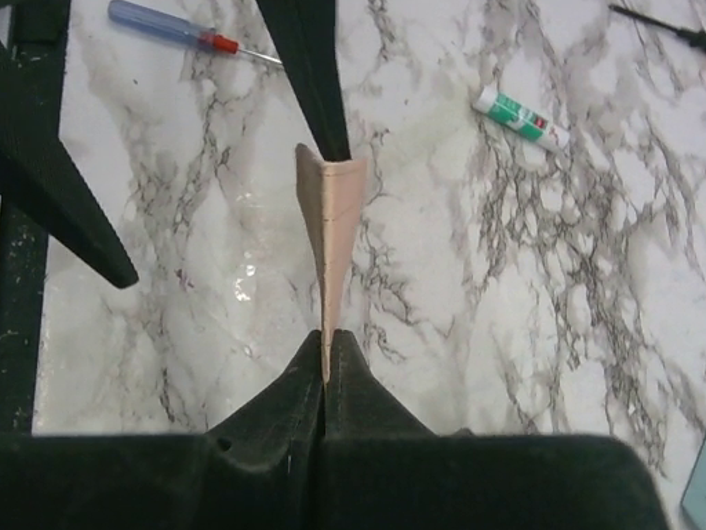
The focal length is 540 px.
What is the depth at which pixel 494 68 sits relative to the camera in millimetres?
460

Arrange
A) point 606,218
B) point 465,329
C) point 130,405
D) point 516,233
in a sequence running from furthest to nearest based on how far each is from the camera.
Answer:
point 606,218
point 516,233
point 465,329
point 130,405

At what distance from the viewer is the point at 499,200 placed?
1.378 feet

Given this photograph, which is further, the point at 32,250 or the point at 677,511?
the point at 677,511

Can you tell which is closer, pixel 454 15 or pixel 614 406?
pixel 614 406

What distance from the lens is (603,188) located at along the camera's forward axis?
45.8 centimetres

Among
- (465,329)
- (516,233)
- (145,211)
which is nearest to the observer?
(145,211)

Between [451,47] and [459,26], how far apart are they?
2.5 centimetres

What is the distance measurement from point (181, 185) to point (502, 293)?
236 millimetres

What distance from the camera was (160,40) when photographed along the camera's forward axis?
372 millimetres

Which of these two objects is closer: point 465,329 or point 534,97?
point 465,329

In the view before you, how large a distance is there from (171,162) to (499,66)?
0.287 metres

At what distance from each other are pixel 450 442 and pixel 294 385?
0.238ft

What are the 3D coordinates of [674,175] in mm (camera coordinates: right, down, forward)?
(294, -81, 489)

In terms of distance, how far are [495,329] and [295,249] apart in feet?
0.503

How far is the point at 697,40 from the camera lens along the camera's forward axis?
0.548 metres

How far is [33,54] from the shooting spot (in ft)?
1.158

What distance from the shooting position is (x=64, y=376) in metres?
0.295

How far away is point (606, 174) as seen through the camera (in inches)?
18.25

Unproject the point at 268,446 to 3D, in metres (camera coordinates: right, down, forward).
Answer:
(-0.012, 0.025, 0.074)

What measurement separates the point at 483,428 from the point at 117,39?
0.358 m

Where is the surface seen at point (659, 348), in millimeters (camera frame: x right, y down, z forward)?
(245, 67, 426)

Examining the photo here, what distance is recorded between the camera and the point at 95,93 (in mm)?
348
